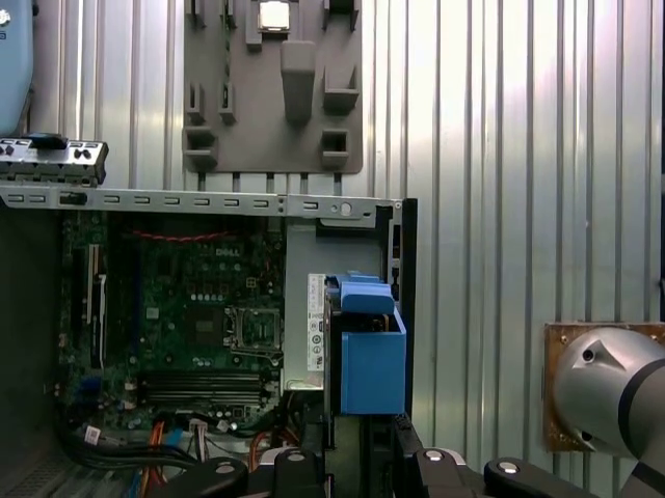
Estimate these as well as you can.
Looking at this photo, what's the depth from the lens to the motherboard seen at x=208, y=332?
457mm.
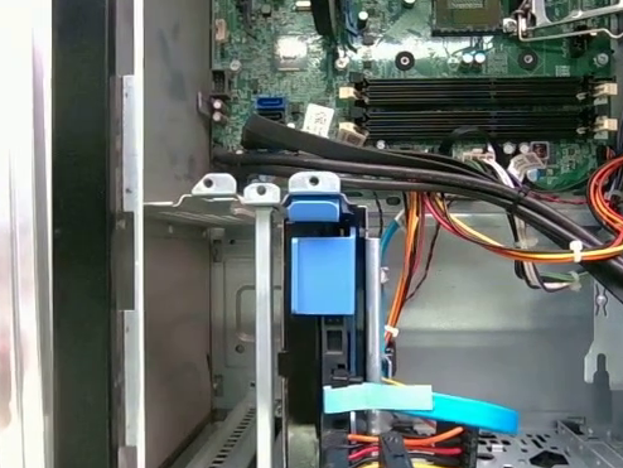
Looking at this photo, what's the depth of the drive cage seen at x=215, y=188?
173mm.
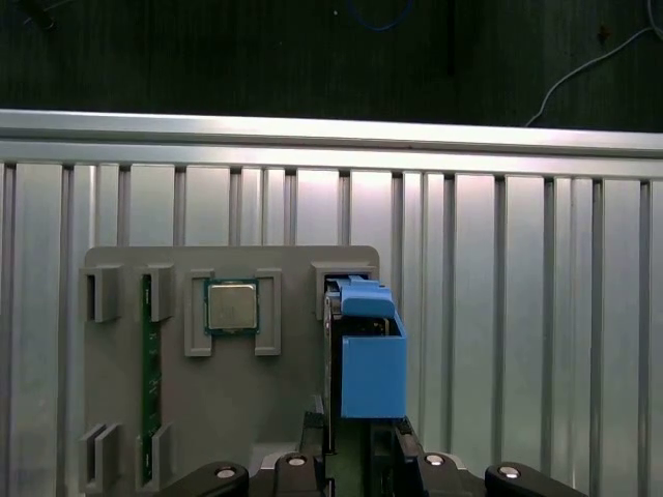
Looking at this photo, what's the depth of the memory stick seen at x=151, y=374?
269mm.
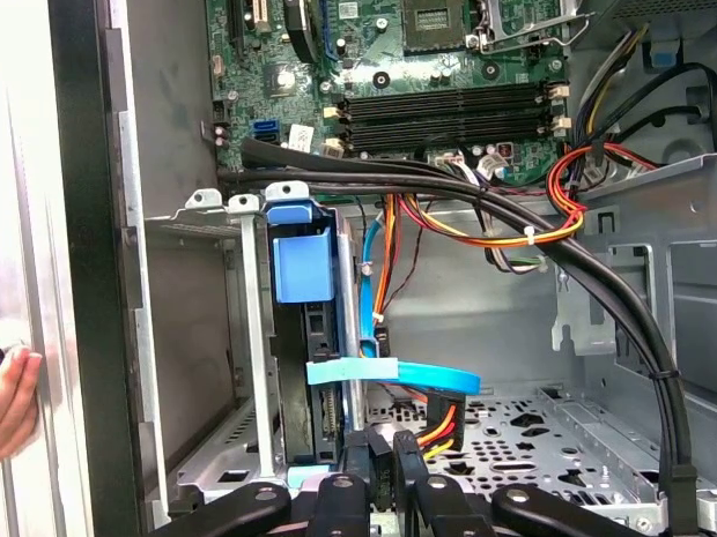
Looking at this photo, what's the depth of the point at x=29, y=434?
349mm.
